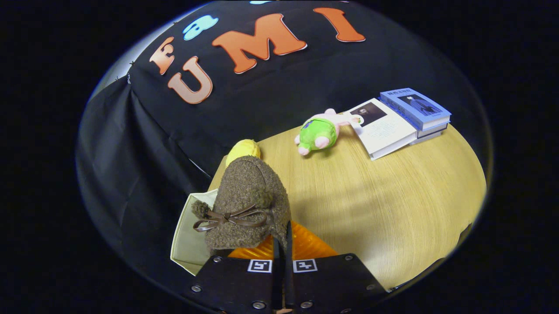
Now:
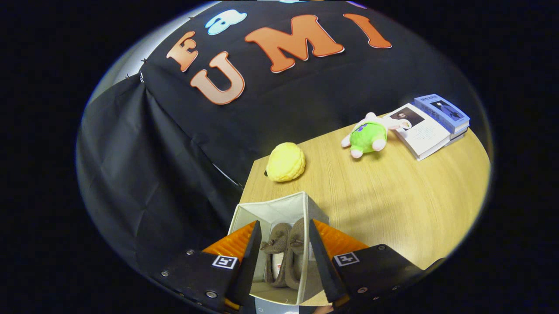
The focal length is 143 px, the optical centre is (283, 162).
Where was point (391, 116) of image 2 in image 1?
[351, 112]
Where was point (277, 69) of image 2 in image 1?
[240, 70]
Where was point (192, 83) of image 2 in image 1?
[169, 85]
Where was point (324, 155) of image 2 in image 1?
[279, 152]
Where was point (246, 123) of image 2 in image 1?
[216, 120]
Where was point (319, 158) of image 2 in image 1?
[274, 155]
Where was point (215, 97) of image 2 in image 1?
[188, 97]
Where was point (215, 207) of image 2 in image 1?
hidden
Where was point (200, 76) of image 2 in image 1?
[175, 79]
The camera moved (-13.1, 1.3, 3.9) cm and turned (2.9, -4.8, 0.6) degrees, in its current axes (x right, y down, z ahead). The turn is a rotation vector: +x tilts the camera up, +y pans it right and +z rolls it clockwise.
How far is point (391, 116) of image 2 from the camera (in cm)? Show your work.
Match in image 1: (351, 112)
Lens distortion: too large to triangulate
Estimated depth ≈ 44.4 cm
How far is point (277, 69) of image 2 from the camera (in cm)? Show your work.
Match in image 1: (240, 70)
Lens distortion: too large to triangulate
Estimated depth ≈ 51.5 cm
